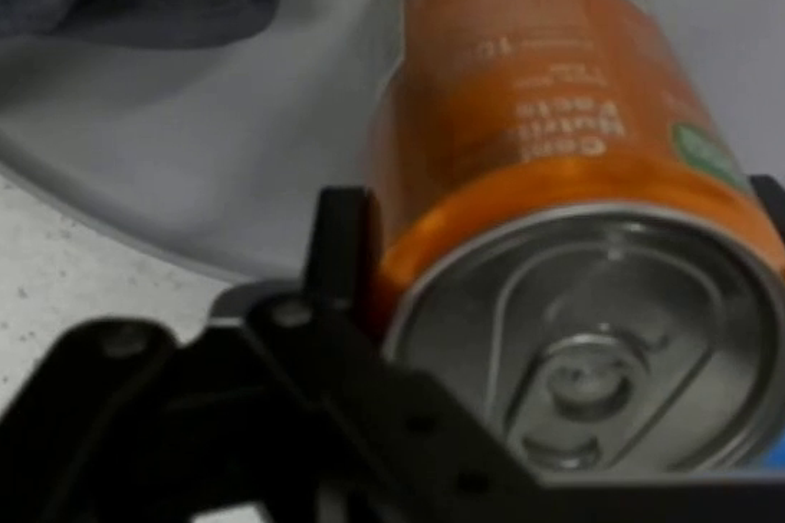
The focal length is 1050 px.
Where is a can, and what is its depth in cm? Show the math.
Position in the image: (582, 292)
Edges: (376, 194), (758, 203)
Size in pixels = √((758 - 376)² + (203 - 194)²) = 382 px
True size ≈ 5.1 cm
Distance from the camera = focal length · true size / size in pixels = 1050 · 5.1 / 382 = 14.0 cm
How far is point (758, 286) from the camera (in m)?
0.135
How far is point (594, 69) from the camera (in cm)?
15.1
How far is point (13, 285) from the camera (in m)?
0.266
